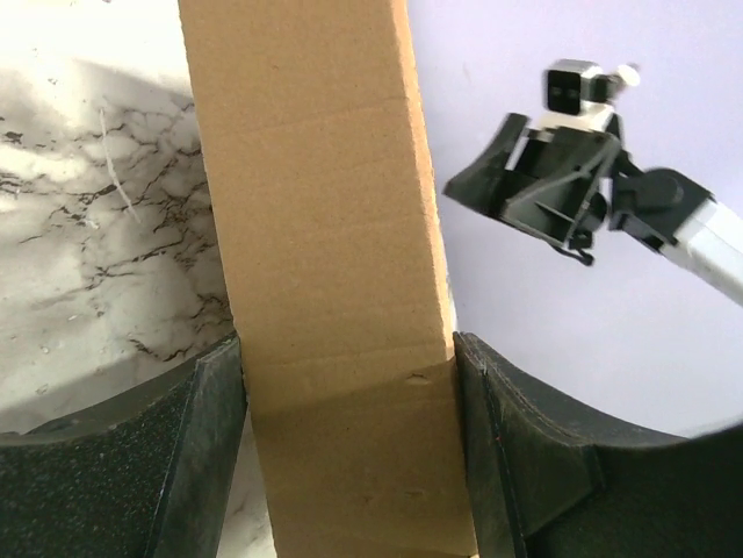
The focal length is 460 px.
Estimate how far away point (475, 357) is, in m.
0.116
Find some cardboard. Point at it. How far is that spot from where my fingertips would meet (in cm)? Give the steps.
Where the fingertips would meet: at (353, 341), depth ~ 14.9 cm
Cardboard: at (305, 86), depth ~ 12.1 cm
Forward = object depth - fingertip depth = 12.1 - 14.9 = -2.8 cm
Right of the fingertips ~ -1.1 cm
Down from the fingertips ~ -7.1 cm
Total distance = sqrt(forward**2 + right**2 + down**2) = sqrt((-2.8)**2 + (-1.1)**2 + (-7.1)**2) = 7.7 cm
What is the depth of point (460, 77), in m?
0.690
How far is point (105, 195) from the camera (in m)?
0.162
